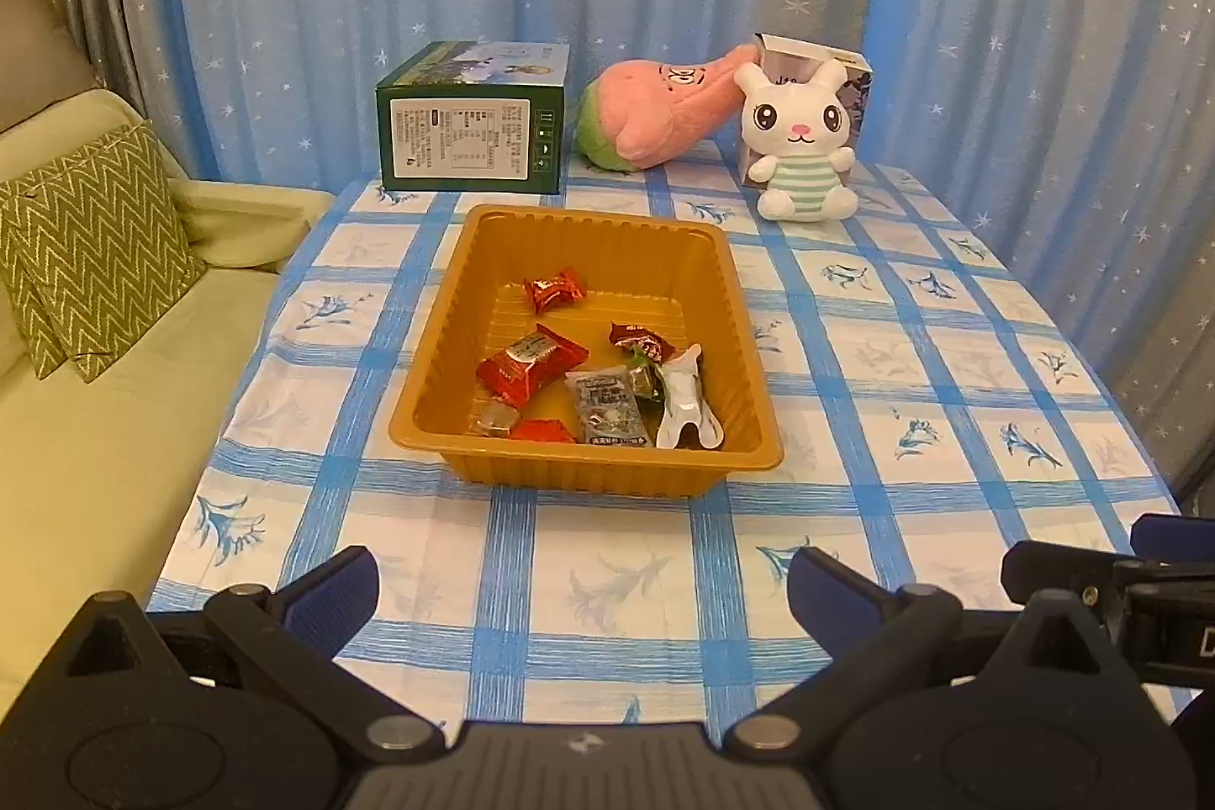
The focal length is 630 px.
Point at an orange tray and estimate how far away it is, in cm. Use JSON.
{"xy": [663, 276], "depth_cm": 52.9}
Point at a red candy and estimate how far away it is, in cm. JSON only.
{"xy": [537, 359], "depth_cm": 42.4}
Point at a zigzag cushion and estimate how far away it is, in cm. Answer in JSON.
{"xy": [93, 230], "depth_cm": 83.5}
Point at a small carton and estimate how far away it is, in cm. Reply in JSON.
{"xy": [467, 116], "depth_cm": 60.9}
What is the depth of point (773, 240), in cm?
62.7
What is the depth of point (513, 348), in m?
0.43
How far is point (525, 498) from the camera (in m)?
0.38
